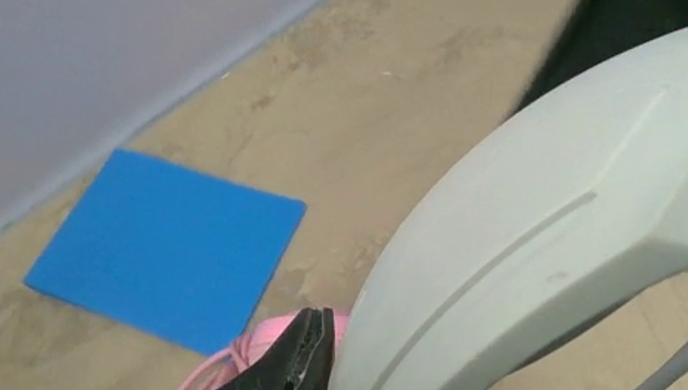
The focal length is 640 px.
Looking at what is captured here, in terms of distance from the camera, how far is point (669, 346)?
44.4 cm

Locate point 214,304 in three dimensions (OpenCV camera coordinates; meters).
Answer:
(-0.111, 0.096, 0.561)

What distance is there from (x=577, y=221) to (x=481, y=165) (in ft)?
0.066

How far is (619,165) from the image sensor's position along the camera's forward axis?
62mm

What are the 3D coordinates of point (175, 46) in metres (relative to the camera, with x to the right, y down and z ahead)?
(-0.179, -0.158, 0.704)

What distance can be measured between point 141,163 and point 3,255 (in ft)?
0.547

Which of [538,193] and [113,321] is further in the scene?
[113,321]

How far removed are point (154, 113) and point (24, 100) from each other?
131 mm

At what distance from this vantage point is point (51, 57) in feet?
2.073

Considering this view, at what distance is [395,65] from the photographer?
66.5 centimetres

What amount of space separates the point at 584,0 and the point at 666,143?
0.495 feet

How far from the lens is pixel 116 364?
1.832ft

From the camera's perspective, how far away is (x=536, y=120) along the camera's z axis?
7.7cm

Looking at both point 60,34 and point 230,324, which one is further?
point 60,34

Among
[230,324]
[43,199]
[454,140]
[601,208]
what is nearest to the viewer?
[601,208]

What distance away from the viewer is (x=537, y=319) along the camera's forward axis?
0.206 feet

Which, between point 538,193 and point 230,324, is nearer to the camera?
point 538,193

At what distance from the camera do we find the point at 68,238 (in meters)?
0.629

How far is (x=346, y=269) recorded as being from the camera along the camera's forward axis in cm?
55.0

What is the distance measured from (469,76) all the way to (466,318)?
1.939ft

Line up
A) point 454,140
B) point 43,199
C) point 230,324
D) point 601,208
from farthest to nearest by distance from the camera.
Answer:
point 43,199
point 454,140
point 230,324
point 601,208

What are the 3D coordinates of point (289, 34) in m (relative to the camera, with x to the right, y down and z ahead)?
(-0.059, -0.181, 0.734)

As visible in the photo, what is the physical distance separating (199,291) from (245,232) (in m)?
0.067
